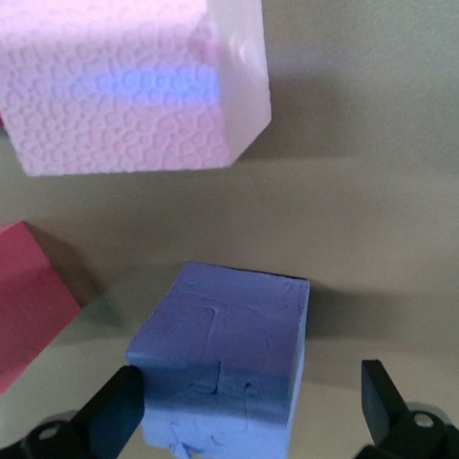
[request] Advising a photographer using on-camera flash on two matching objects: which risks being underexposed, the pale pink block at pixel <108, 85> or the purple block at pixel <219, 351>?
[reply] The purple block
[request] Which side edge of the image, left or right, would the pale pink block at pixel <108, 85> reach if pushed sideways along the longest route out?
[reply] Right
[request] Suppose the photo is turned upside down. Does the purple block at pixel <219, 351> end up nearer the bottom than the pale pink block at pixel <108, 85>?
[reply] No
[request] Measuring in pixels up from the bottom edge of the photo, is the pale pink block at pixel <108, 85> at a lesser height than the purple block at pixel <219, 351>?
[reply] No
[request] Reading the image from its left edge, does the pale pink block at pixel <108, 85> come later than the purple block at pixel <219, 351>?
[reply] No
